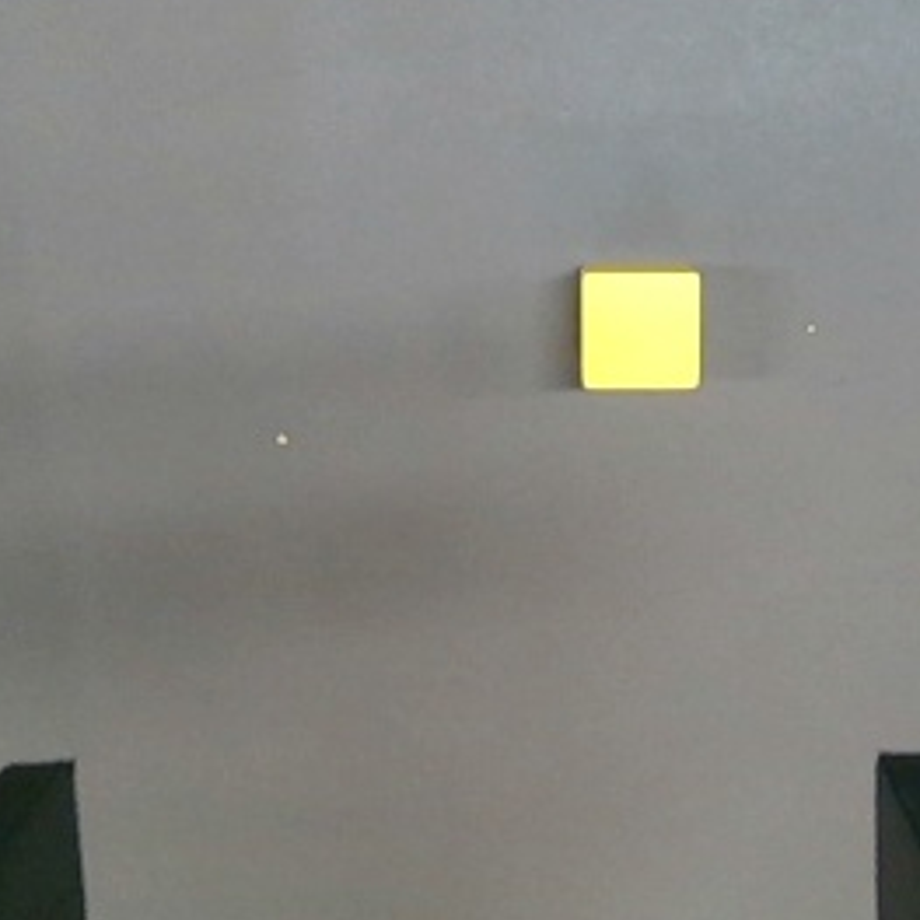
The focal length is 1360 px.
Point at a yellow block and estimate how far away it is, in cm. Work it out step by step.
Pixel: (641, 309)
Endpoints: (641, 267), (641, 390)
Size in the image = 390 - 267 = 123 px
True size ~ 5.2 cm
Distance from the camera = focal length * true size / size in the image = 1360 * 5.2 / 123 = 57.5 cm
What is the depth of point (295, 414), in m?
0.62
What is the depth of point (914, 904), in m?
0.14
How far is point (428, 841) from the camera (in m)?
0.64
